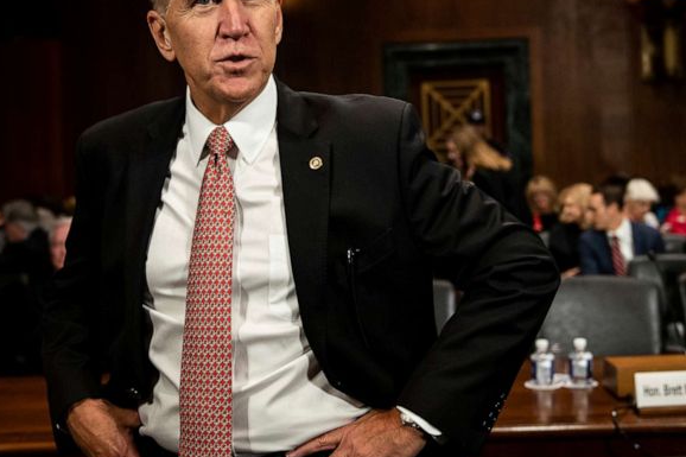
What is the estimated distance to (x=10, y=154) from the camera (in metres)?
10.2

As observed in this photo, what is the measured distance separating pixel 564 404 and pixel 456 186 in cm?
141

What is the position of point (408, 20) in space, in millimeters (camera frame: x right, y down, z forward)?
(589, -1856, 10575)

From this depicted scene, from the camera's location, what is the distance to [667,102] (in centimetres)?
1038

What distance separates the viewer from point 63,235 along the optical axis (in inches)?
187

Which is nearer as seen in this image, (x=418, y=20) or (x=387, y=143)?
(x=387, y=143)

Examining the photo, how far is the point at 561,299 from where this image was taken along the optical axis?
160 inches

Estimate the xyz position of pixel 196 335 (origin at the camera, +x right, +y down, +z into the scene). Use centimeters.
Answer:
(-19, 14, 153)

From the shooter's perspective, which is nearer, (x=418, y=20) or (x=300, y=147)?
(x=300, y=147)

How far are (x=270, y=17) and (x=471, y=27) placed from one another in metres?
9.17

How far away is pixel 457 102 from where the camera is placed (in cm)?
1064

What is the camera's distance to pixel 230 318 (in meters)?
1.53

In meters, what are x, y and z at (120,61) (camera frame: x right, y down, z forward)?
(-2.00, -1.50, 10.62)

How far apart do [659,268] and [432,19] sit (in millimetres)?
5750

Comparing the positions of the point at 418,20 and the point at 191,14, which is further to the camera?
the point at 418,20

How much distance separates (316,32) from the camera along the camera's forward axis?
34.7ft

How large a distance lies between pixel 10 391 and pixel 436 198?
2.02 m

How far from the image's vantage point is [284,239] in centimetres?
155

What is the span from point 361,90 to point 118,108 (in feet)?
7.12

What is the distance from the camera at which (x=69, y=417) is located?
1.65 m

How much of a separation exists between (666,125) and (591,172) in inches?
30.1
